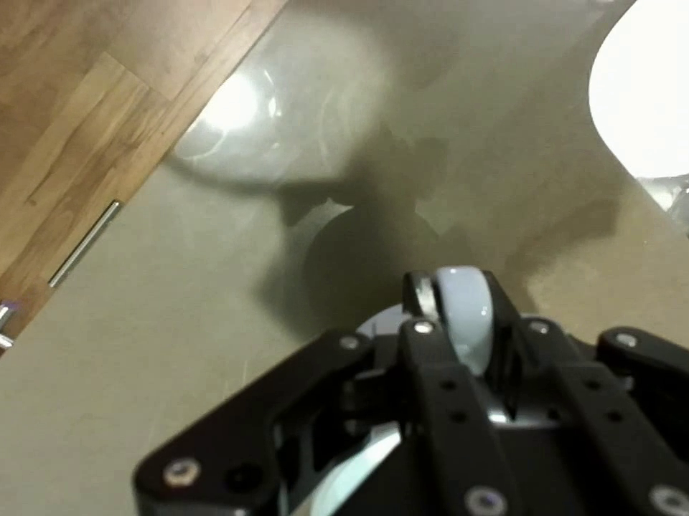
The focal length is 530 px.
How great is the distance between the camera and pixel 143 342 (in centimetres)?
23.0

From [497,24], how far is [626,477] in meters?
0.17

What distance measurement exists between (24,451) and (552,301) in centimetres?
25.1

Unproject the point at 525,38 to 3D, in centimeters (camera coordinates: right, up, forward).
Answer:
(6.8, 8.2, 19.5)

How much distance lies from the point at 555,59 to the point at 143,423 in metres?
0.23

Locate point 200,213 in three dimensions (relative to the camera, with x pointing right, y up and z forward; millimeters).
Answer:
(-57, 18, 211)

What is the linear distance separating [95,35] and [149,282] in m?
0.95

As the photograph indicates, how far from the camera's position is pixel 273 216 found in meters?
0.21

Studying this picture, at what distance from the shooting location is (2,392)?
0.764 feet

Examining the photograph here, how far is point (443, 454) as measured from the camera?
7.8 centimetres

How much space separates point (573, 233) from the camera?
0.739ft

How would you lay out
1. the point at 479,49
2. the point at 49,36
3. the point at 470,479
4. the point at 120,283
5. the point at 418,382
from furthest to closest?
the point at 49,36, the point at 120,283, the point at 479,49, the point at 418,382, the point at 470,479

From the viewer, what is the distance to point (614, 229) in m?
0.23

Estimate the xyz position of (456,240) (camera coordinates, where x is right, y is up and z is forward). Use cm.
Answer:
(4.8, 0.7, 22.3)

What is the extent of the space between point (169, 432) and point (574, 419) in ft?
0.68

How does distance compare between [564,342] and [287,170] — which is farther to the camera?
[287,170]

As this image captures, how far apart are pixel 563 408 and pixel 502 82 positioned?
0.14m

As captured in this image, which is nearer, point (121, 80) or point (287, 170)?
point (287, 170)

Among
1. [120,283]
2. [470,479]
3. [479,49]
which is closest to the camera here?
[470,479]

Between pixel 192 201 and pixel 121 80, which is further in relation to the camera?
pixel 121 80

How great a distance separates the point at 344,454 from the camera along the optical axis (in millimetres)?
120

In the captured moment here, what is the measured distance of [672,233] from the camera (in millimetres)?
228

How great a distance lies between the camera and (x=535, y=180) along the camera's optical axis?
216mm
